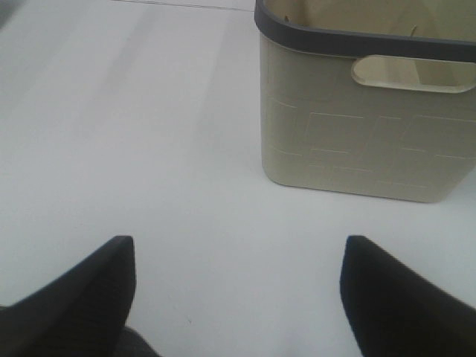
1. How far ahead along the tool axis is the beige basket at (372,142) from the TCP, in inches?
~8.9 inches
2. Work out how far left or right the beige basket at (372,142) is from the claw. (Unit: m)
right 0.129 metres
